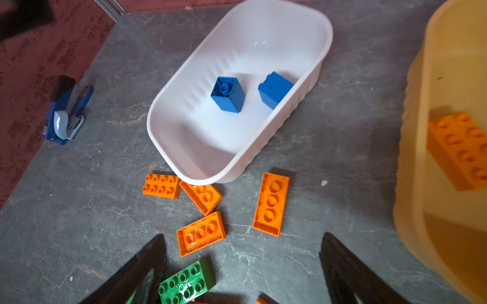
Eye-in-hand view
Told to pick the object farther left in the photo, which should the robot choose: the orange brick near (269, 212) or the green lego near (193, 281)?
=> The green lego
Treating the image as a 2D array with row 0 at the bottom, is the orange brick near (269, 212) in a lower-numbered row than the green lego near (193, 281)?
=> No
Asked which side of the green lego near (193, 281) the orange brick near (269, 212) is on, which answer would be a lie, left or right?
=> Left
